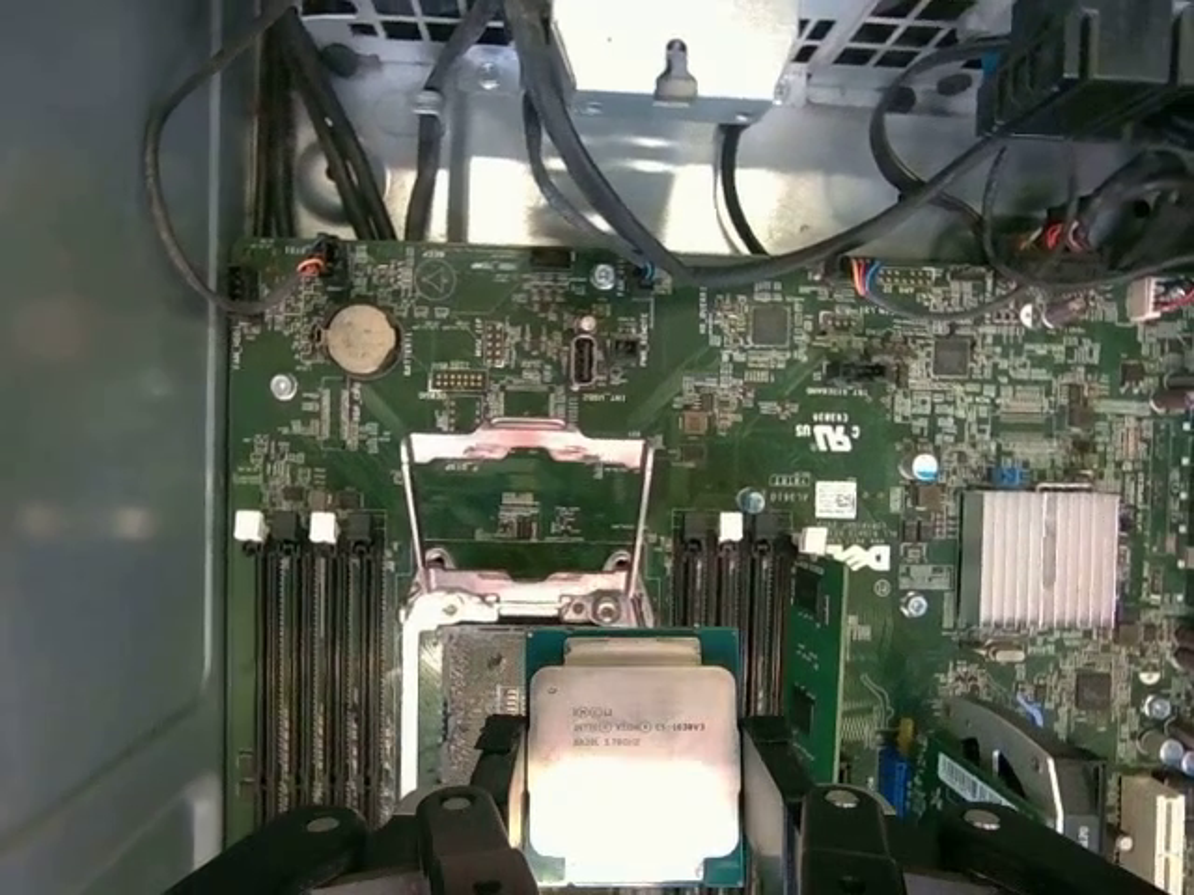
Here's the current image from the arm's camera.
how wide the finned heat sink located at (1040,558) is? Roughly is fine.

48 millimeters

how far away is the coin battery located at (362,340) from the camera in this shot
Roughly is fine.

215 millimeters

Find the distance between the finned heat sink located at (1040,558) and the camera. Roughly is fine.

223 millimeters

